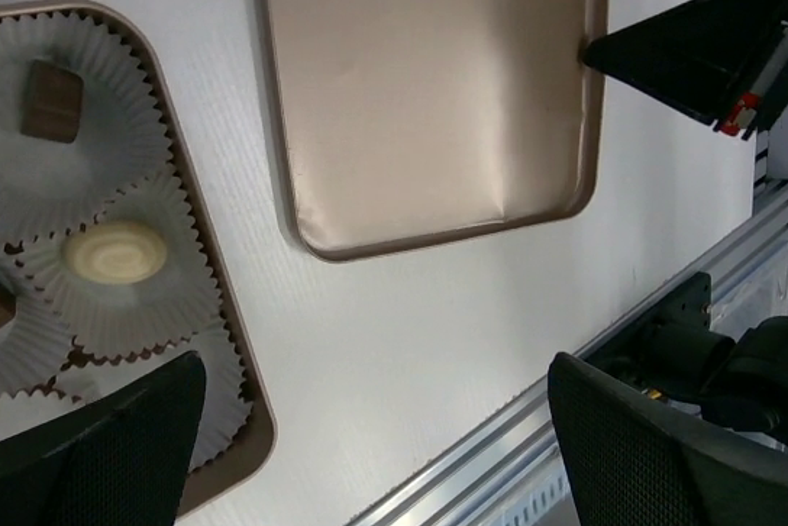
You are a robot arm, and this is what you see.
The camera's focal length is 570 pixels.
aluminium rail (x, y):
(x=474, y=496)
